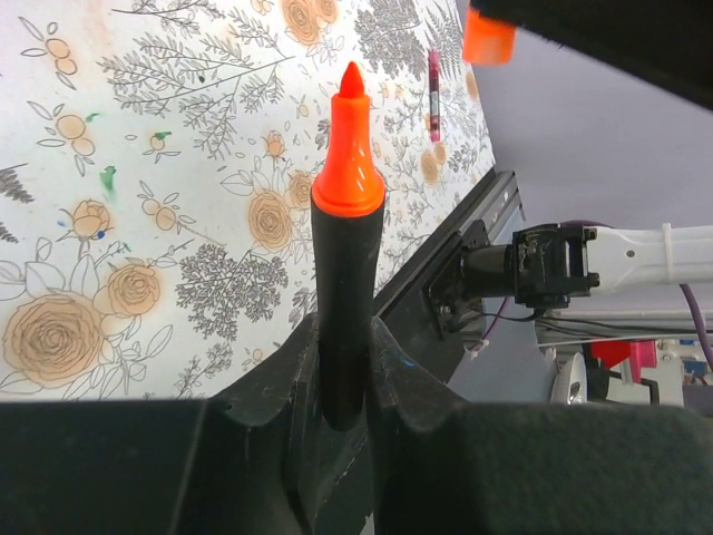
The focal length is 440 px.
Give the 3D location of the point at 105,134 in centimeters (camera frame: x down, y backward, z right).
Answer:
(-6.9, -21.6, -12.1)

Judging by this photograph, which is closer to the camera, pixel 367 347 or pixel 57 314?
pixel 367 347

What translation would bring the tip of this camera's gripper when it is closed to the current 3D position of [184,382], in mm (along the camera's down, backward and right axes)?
(43, -90, -89)

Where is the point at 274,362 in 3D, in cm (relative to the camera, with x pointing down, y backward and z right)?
(2.0, -9.8, -1.6)

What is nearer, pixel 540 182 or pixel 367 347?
pixel 367 347

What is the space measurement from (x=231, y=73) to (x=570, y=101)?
553 millimetres

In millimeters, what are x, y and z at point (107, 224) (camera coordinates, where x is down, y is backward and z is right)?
(-23, -214, -118)

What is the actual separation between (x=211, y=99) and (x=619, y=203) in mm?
654

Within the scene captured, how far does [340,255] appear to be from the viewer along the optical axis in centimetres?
9.7

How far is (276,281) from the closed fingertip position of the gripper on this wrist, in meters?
0.158

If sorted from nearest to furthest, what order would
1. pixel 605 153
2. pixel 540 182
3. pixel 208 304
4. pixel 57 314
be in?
1. pixel 57 314
2. pixel 208 304
3. pixel 605 153
4. pixel 540 182

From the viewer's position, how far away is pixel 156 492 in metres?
0.030

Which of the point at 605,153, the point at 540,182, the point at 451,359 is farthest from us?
the point at 540,182

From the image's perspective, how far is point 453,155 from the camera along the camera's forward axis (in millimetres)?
557

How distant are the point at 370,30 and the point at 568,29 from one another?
34.8 cm

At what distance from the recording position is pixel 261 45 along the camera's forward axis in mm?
305

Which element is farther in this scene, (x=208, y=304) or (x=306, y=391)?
(x=208, y=304)

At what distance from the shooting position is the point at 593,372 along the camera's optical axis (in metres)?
1.716

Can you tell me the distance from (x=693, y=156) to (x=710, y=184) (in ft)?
0.156

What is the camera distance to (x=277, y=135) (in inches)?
12.29

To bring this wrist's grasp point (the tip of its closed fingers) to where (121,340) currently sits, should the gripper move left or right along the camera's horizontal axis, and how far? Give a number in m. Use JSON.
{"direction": "left", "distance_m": 0.110}

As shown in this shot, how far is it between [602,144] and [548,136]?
0.076 meters

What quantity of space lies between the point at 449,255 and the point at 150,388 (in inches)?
14.58

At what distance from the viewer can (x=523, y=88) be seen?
2.168 ft

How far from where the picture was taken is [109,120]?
21.8cm

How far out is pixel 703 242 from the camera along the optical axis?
388mm

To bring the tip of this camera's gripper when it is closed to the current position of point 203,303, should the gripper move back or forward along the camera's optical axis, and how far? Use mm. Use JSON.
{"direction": "forward", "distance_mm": 104}
